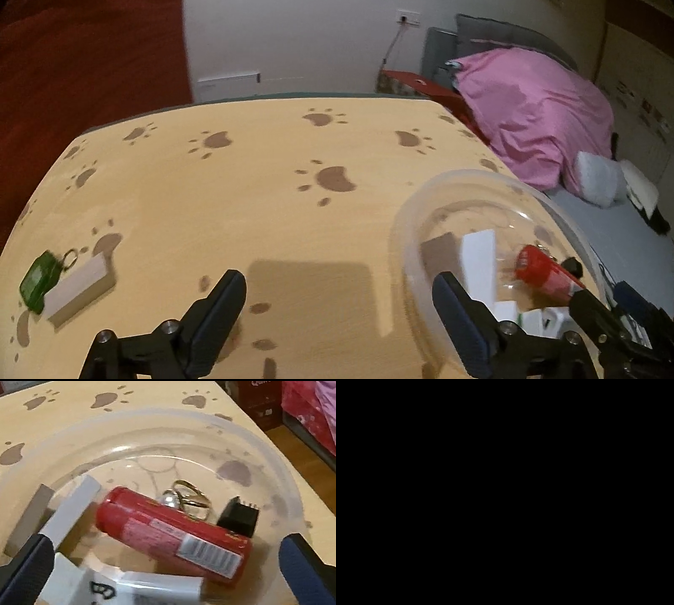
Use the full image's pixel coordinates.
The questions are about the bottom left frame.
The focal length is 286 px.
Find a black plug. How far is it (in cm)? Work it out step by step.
Location: (238, 518)
Edges: (224, 509), (256, 525)
Size in pixels = sqrt((256 - 224)**2 + (525 - 509)**2) = 36 px
Physical size ~ 2.1 cm
Distance = focal length * physical size / size in pixels = 286 * 2.1 / 36 = 16.7 cm
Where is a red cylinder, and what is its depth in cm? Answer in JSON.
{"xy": [171, 534], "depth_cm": 15.0}
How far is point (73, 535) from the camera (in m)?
0.200
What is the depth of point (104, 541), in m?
0.193
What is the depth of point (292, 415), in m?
1.315
